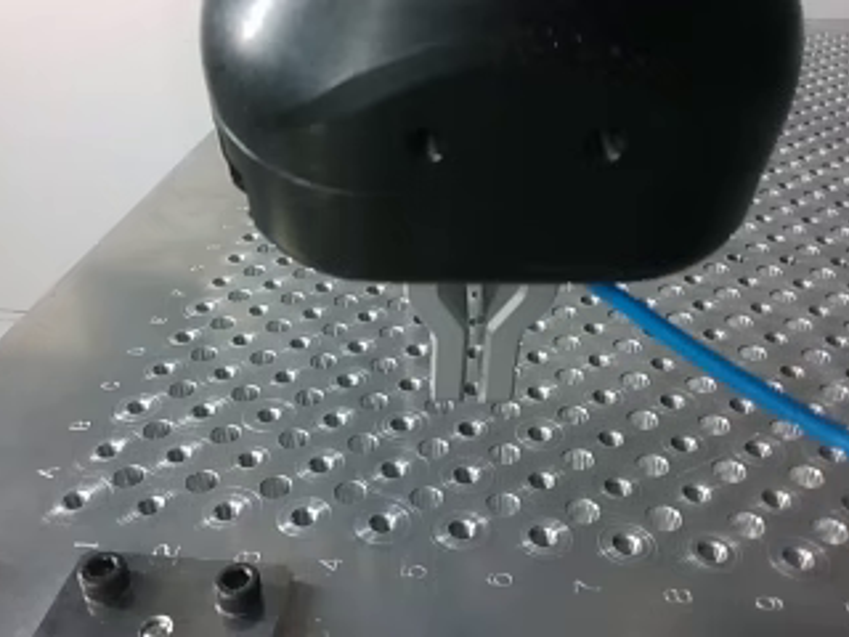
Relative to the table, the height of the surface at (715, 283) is 0.0 centimeters.
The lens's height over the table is 14.8 centimeters.
